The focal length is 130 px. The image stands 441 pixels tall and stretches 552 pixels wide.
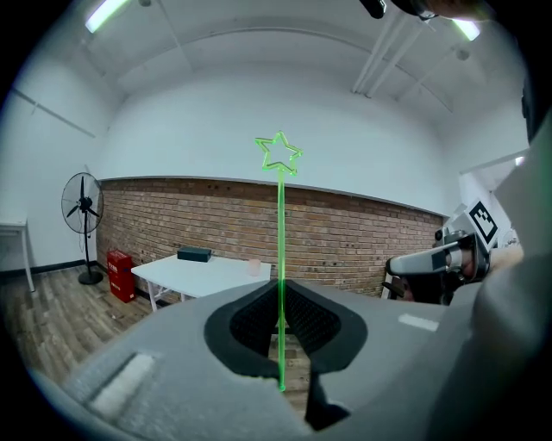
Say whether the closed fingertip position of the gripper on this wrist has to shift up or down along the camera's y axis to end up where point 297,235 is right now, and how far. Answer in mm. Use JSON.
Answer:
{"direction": "down", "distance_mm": 92}

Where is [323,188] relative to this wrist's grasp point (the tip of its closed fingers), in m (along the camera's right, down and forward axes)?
(0.359, -0.304, 0.898)

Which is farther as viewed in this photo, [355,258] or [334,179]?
[355,258]

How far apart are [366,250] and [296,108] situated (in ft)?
5.136

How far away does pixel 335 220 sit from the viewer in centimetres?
114.0

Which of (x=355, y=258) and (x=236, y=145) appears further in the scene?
(x=355, y=258)

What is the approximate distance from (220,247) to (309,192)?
93.5cm

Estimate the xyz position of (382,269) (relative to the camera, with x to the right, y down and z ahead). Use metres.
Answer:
(1.137, 0.546, 1.138)

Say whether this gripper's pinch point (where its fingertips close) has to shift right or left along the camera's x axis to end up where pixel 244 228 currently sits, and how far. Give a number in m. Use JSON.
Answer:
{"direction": "left", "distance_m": 0.294}

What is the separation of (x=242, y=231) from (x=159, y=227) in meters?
0.920

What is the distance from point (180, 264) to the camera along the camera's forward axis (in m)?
0.750

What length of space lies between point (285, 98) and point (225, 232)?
4.721ft

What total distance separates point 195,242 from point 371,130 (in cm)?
211.4

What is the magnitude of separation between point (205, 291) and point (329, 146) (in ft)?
4.475

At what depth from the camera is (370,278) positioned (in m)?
1.128

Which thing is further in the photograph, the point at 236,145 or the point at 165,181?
the point at 165,181

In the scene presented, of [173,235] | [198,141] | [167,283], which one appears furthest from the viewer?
[173,235]

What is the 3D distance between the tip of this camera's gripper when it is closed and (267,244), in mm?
1012

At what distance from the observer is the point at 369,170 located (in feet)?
3.388

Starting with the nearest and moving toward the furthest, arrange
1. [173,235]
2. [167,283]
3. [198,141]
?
[167,283] → [198,141] → [173,235]

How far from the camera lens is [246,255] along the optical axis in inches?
42.99

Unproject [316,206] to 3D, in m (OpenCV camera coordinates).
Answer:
(0.353, -0.115, 1.138)

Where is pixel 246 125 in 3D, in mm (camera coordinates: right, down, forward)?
(-280, -839, 1000)

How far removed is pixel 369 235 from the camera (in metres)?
1.148

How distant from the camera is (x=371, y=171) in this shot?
1.033 meters

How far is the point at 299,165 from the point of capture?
1.002 meters

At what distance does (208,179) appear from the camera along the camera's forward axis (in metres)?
1.109
